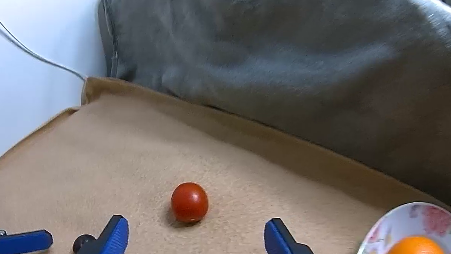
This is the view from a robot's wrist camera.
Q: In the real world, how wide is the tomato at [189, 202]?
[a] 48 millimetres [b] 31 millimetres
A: b
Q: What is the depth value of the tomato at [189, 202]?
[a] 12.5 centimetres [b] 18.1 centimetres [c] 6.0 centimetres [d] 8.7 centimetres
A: b
